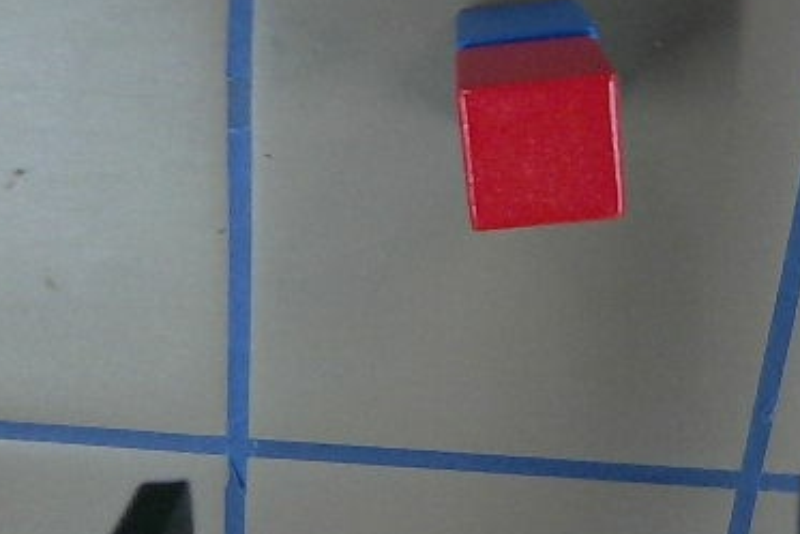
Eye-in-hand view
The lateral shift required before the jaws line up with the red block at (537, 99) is 2.4 centimetres right.
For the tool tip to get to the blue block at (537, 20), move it 3.2 centimetres right, 7.7 centimetres up and 21.5 centimetres forward.
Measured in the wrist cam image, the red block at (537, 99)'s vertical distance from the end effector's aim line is 5.3 centimetres up.
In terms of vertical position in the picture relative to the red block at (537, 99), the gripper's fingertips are further down.
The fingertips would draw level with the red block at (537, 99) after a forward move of 14.9 centimetres.
